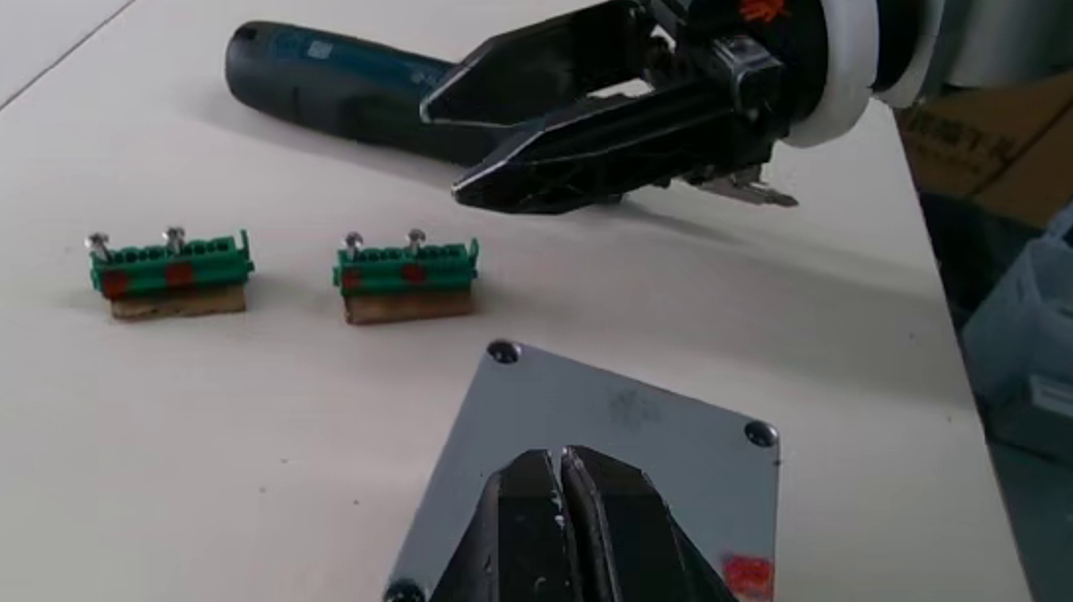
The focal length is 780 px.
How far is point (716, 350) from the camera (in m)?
0.275
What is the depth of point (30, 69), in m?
0.322
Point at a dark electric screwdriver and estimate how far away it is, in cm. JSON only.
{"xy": [336, 85], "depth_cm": 30.0}
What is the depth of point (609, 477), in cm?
8.1
